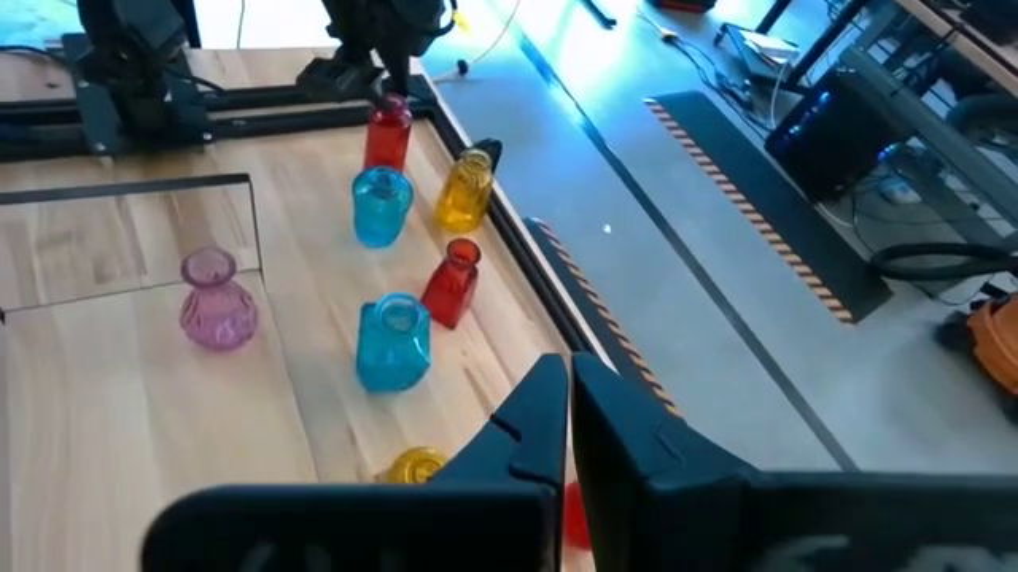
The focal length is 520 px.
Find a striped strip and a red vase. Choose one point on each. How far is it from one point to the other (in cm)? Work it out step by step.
Striped strip: pixel (702, 158), depth ≈ 258.9 cm
Red vase: pixel (447, 296), depth ≈ 57.6 cm
Gap in the image plane ≈ 119.7 cm
Depth gap = 258.9 - 57.6 = 201.3 cm
Total distance = sqrt(gap in the image plane^2 + depth gap^2) = sqrt(119.7^2 + 201.3^2) = 234.2 cm
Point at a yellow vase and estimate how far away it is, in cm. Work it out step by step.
Position in the image: (465, 197)
Opposite edges: (445, 185), (488, 196)
Apparent size = sqrt((488 - 445)^2 + (196 - 185)^2) = 44 px
Real size ≈ 5.7 cm
Depth = focal length * real size / apparent size = 520 * 5.7 / 44 = 67.4 cm
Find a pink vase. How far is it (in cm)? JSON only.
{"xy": [217, 312], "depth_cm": 42.1}
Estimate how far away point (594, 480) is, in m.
0.083
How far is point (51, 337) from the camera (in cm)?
43.3
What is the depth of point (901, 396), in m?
2.084
